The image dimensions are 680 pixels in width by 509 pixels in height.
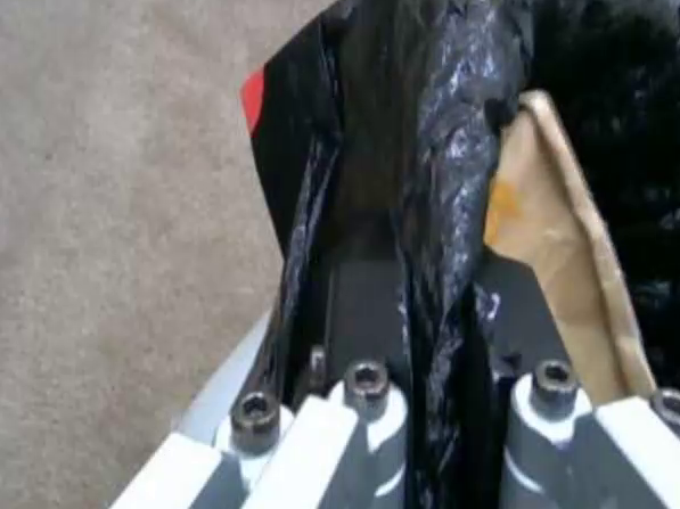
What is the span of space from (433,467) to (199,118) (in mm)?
619

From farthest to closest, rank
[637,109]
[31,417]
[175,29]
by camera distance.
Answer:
[175,29], [31,417], [637,109]

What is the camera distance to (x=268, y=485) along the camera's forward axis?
7.0 cm

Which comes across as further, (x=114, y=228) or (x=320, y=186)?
(x=114, y=228)

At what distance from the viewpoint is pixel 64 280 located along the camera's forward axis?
1.640ft

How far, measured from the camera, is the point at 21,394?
0.44 meters

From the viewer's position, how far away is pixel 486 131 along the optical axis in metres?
0.11

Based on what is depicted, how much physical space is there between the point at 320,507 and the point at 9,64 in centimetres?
65.4

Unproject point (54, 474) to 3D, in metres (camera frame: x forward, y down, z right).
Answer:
(0.420, 0.121, -0.208)

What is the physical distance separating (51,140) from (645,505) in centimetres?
61.0

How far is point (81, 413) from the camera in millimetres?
449

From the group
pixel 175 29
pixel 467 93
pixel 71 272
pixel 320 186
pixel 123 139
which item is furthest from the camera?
pixel 175 29

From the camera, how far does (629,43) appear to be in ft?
0.59

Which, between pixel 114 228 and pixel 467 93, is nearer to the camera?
pixel 467 93

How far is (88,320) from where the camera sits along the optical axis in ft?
1.61

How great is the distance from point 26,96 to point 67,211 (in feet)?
0.40

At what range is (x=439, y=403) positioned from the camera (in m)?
0.10

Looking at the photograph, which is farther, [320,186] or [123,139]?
[123,139]

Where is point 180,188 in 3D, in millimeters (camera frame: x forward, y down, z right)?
(602, -52, -166)

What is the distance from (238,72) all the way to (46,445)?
0.43m

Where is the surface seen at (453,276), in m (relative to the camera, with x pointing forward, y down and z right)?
(0.099, 0.003, 0.021)

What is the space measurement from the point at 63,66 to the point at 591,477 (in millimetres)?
671

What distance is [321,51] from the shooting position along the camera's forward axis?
15.0 cm
